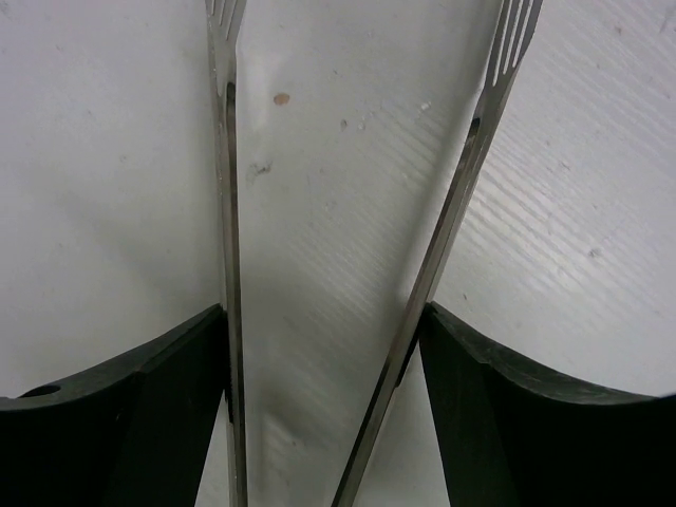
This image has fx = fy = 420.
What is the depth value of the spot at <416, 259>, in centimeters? 15.3 cm, roughly.
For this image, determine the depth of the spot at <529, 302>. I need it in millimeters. The spot at <529, 302> sits about 154 mm away.
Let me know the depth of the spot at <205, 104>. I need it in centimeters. Roughly 15.1 cm.
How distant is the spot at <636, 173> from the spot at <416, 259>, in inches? Just about 3.5 in.
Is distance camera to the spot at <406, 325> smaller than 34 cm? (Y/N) Y
